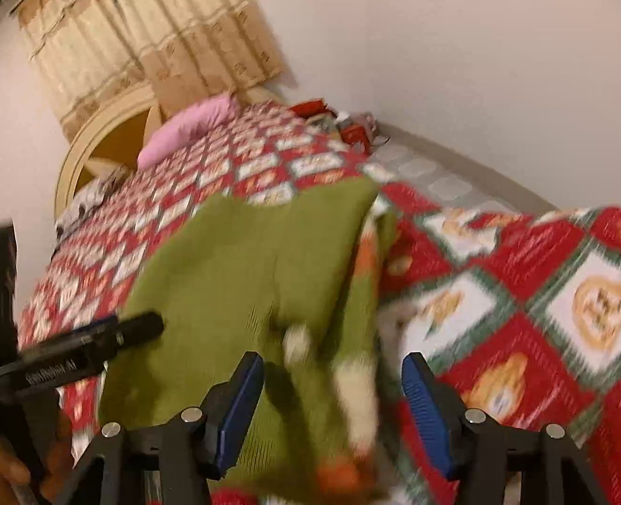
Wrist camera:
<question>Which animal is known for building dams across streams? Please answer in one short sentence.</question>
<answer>The beaver is known for building dams across streams.</answer>
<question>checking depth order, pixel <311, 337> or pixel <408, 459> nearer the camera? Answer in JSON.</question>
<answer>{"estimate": "pixel <408, 459>"}</answer>
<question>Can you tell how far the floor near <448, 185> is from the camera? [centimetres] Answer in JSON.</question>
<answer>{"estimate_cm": 122.2}</answer>
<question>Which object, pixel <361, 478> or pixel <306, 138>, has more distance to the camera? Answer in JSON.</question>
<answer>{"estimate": "pixel <306, 138>"}</answer>
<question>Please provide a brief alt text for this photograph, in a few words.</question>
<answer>Gripper near a green knitted garment on a bed</answer>
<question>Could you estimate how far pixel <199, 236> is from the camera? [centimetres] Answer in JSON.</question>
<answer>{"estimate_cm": 23.8}</answer>
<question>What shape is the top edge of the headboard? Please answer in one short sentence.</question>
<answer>The top edge of the headboard is curved like an arch.</answer>
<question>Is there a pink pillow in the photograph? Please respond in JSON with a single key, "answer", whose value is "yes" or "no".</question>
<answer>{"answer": "yes"}</answer>
